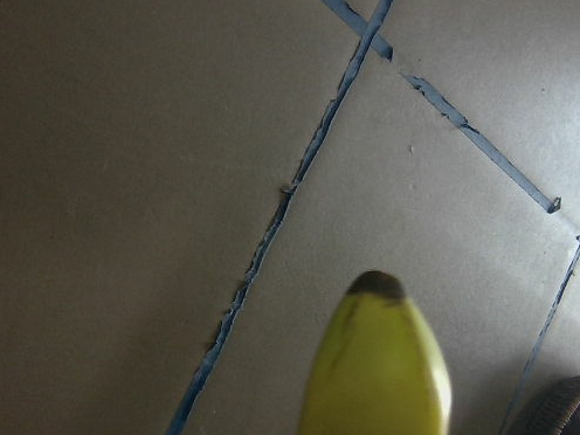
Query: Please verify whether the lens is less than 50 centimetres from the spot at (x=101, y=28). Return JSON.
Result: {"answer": true}
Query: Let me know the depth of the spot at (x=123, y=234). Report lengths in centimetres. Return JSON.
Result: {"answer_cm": 27.6}
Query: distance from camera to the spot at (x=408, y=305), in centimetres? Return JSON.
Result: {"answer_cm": 13.6}
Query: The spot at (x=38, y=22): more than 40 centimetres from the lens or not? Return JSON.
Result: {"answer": false}
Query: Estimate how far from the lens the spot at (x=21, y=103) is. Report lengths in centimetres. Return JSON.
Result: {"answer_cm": 23.3}
